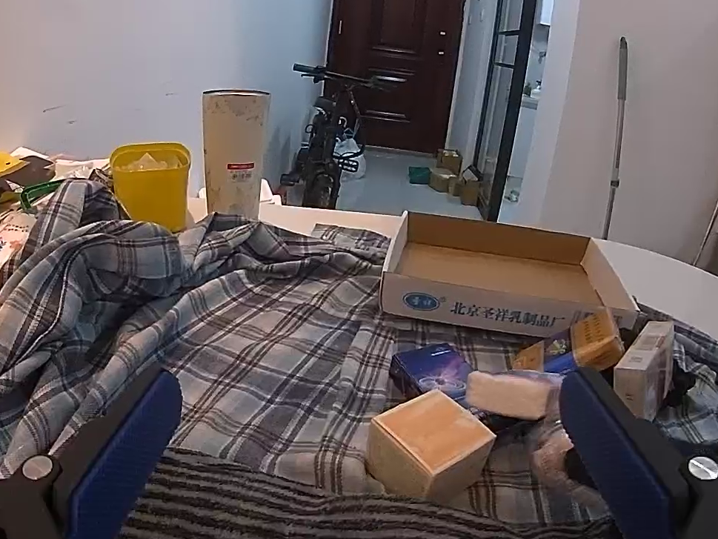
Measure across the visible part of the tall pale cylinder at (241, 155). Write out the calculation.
Actual span ≈ 7.2 cm
Endpoints: (204, 155), (264, 155)
Span in the image = 264 - 204 = 60 px
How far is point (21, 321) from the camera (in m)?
0.22
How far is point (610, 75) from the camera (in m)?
1.46
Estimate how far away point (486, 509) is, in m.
0.23
